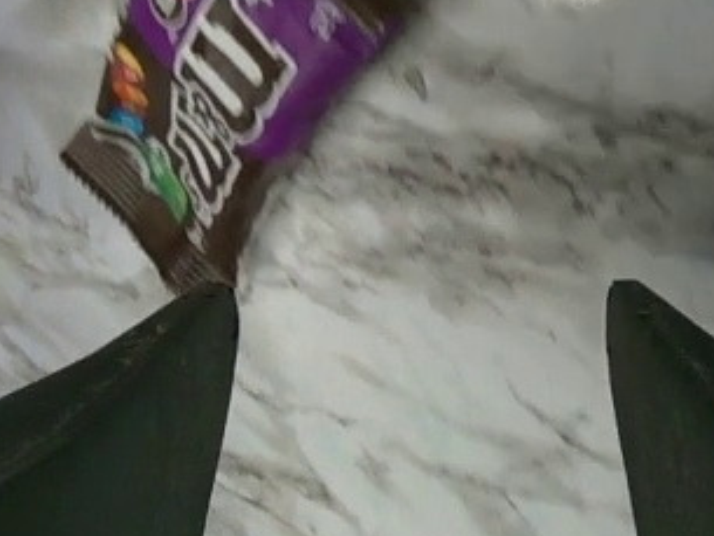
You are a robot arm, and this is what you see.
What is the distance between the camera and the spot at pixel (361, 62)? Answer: 6.5 inches.
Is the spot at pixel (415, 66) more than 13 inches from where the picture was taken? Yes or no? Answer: No.
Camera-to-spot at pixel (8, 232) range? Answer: 15.3 inches.
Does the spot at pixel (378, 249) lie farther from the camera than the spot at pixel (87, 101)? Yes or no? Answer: No.
